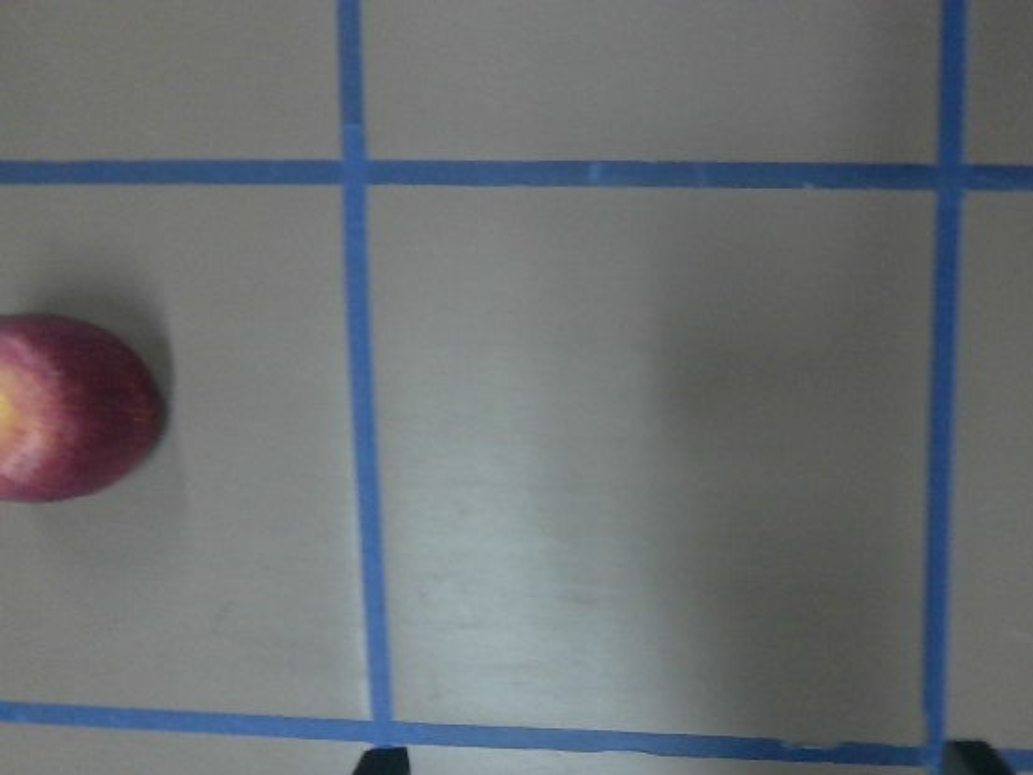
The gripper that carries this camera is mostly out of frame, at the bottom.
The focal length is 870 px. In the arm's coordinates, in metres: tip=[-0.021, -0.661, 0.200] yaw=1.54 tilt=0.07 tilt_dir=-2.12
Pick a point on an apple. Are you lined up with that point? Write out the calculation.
Apple: pixel (81, 400)
Going straight down, the gripper lands at: (665, 548)
Offset right in the picture ~ -0.221 m
Offset up in the picture ~ 0.068 m
Picture right, in the arm's axes = (cos(yaw), sin(yaw)) = (cos(1.54), sin(1.54)) = (0.031, 1.000)
Picture up, in the arm's axes = (-sin(yaw), cos(yaw)) = (-1.000, 0.031)
Move = offset right * picture right + offset up * picture up = -0.221 * (0.031, 1.000) + 0.068 * (-1.000, 0.031) = (-0.075, -0.219) m
Target = tip + move = (-0.021, -0.661) + (-0.075, -0.219) = (-0.096, -0.880) m
Distance to move = sqrt((-0.075)**2 + (-0.219)**2) = 0.231 m
Lined up (within 0.02 m)? 0.231 >= 0.02, so no
